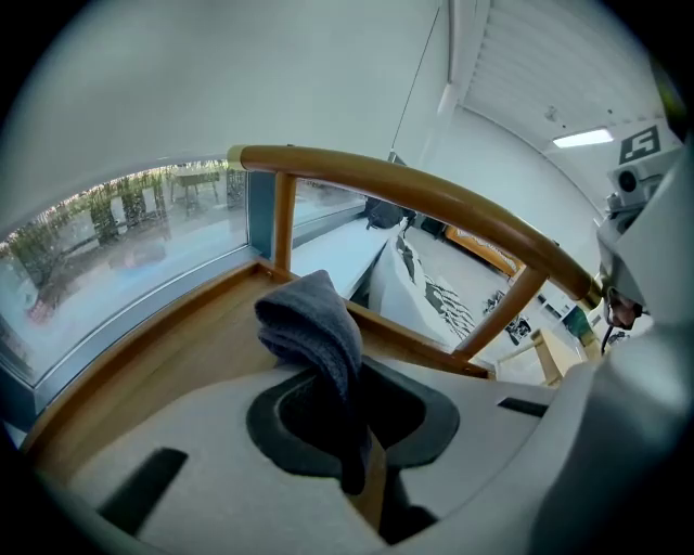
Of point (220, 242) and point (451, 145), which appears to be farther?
point (451, 145)

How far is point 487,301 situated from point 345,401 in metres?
2.359

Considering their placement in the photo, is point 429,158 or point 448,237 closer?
point 429,158

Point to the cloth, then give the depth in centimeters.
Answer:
[311, 321], 9.1 centimeters

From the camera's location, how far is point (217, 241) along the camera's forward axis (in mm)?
459

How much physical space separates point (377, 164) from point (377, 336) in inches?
5.77

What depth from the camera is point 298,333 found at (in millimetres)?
91

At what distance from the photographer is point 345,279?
68.9cm

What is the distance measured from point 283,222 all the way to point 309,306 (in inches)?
4.20

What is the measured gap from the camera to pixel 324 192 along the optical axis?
916mm

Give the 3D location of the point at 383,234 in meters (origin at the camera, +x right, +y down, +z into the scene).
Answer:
(0.264, -0.296, 1.163)

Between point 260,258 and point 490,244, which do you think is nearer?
point 490,244

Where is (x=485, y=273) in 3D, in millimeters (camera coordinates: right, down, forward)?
(2433, -21, 2386)

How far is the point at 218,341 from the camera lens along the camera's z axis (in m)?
0.110

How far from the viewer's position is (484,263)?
2.802 meters

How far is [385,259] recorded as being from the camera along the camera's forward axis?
2.888ft

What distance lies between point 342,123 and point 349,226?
710 millimetres

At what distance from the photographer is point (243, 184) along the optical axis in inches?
16.94
